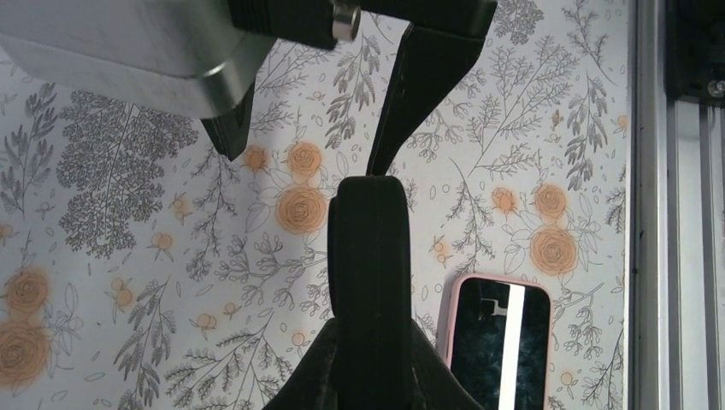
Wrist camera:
Question: For the log: distance between the spot at pixel (x=262, y=173) and the spot at pixel (x=451, y=132) (centimetres)? Roughly is fine.
Answer: 16 cm

Question: I'd like the distance from the camera to the spot at pixel (x=262, y=173). I need it in centimetres. Roughly is fine.
Answer: 29 cm

Question: Where along the depth axis is the spot at pixel (x=484, y=150), counting from the camera (centimetres)? Roughly is fine.
Answer: 31 cm

Question: Depth estimate for the spot at pixel (x=298, y=57), please. I need it in centimetres. Roughly is fine.
Answer: 31 cm

Question: So how far away from us is the spot at pixel (x=658, y=179) in this picture (centimetres)? Roughly is fine.
Answer: 31 cm

Question: Depth to the spot at pixel (x=512, y=315), please. I need it in centimetres. Roughly is fine.
Answer: 27 cm

Question: Give me the depth of the spot at pixel (x=451, y=132). I need it in centimetres. Roughly is fine.
Answer: 31 cm

